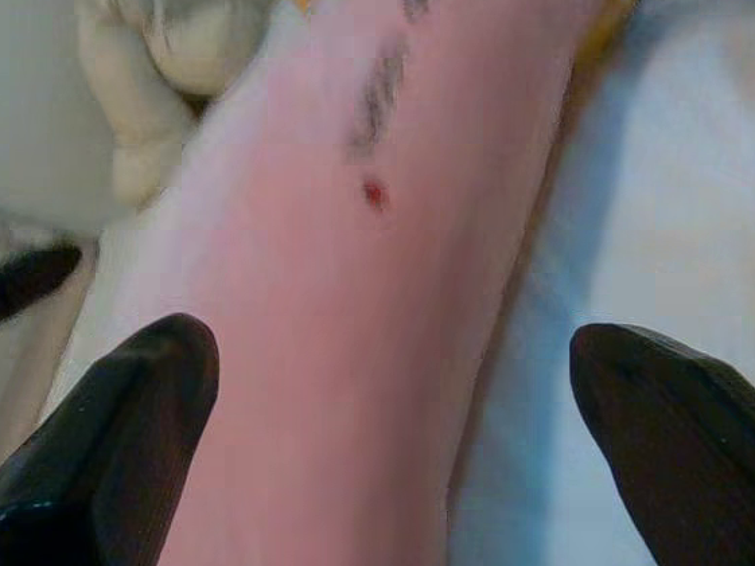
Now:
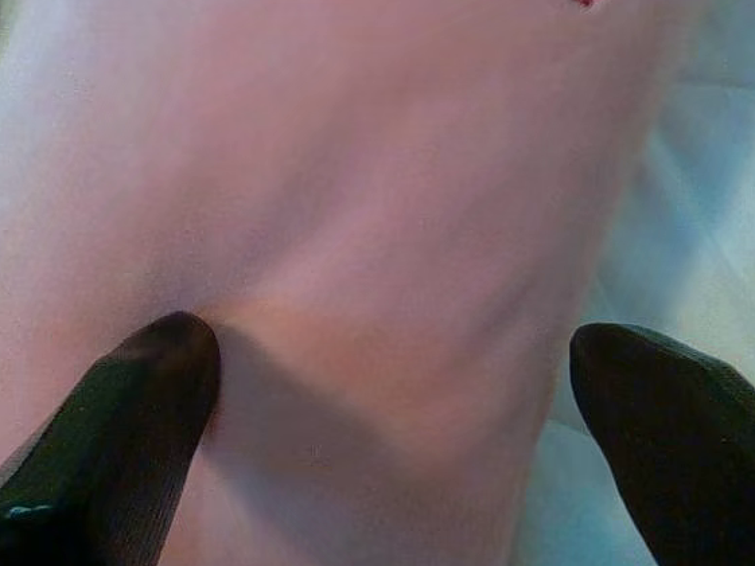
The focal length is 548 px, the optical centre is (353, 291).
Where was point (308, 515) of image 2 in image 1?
out of view
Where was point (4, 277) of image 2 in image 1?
hidden
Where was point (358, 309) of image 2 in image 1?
[355, 458]
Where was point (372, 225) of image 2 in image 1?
[356, 407]
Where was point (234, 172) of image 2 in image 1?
[277, 389]
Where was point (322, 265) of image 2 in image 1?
[331, 434]
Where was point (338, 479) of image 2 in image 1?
out of view
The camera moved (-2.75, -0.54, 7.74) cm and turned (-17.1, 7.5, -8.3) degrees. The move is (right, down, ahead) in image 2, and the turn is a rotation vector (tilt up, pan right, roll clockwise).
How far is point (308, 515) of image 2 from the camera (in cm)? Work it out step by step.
Same point in image 1: out of view, so can't triangulate
Depth by eye: about 10.3 cm
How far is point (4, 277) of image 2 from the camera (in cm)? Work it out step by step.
Same point in image 1: hidden, so can't triangulate
Depth by eye: about 10.0 cm
